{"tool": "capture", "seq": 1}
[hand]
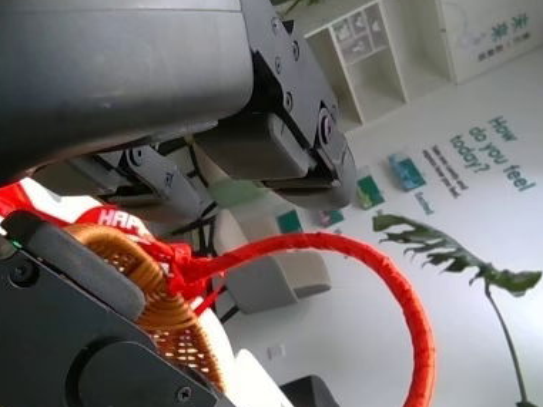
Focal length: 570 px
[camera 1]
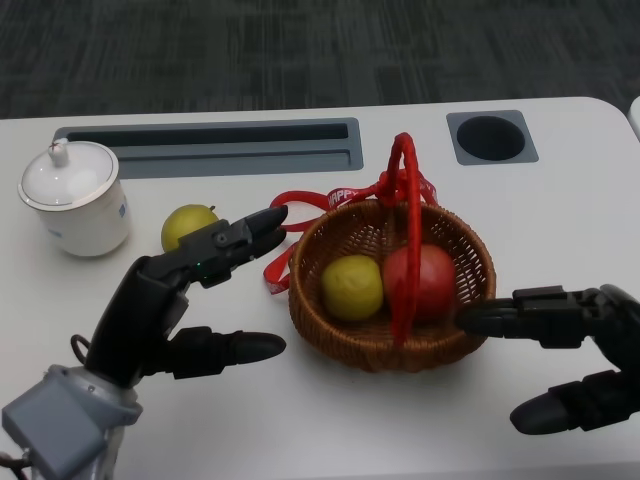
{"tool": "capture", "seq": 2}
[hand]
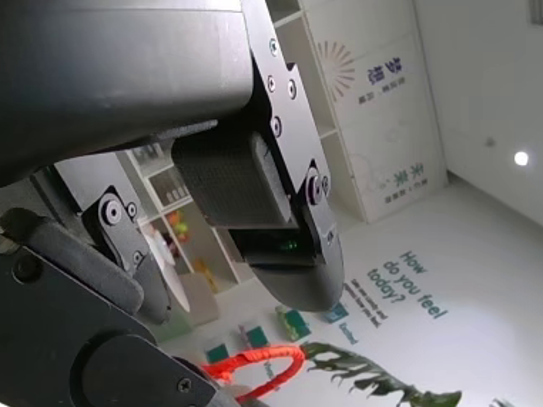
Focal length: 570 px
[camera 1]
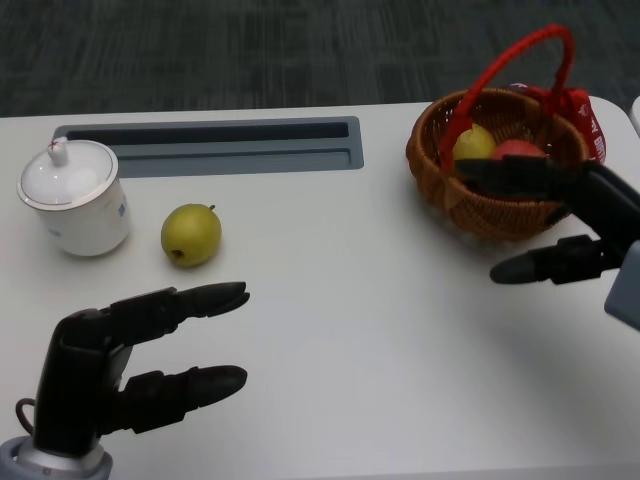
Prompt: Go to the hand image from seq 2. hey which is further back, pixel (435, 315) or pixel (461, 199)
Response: pixel (461, 199)

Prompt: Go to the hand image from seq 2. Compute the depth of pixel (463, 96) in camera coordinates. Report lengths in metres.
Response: 3.79 m

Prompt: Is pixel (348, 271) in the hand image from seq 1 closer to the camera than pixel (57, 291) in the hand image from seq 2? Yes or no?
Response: no

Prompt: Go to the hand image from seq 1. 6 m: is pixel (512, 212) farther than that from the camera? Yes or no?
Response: no

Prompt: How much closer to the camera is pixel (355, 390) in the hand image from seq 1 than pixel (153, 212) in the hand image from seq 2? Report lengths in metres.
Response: 1.02 m

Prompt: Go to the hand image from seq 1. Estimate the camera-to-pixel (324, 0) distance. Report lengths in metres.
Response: 3.97 m

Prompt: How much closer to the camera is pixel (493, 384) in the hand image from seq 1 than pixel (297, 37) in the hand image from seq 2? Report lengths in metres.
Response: 1.28 m

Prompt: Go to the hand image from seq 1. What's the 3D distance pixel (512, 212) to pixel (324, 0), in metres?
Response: 1.90 m

